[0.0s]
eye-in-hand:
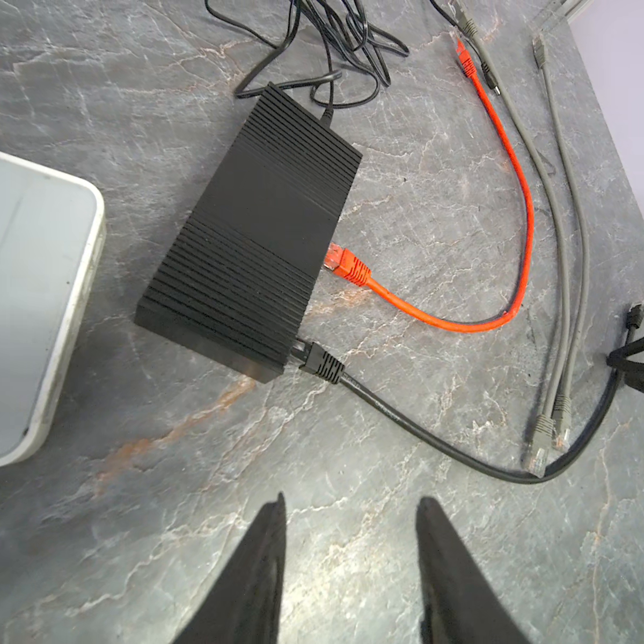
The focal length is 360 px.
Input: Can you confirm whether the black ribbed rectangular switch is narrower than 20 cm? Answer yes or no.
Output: Yes
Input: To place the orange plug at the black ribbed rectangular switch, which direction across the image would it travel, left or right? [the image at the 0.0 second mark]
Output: Left
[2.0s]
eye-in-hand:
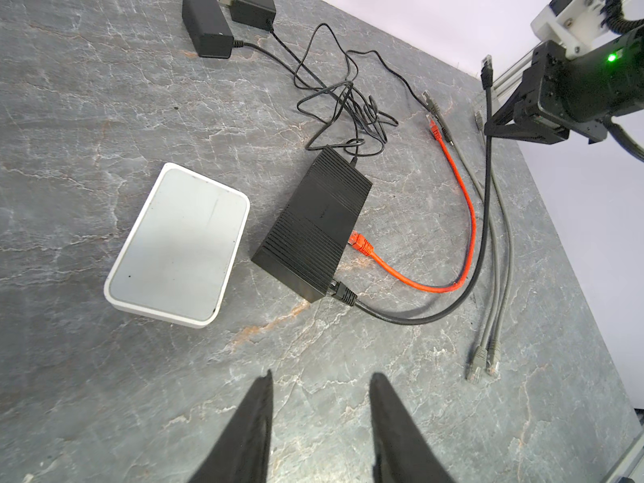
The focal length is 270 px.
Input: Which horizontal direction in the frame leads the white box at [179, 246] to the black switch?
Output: Right
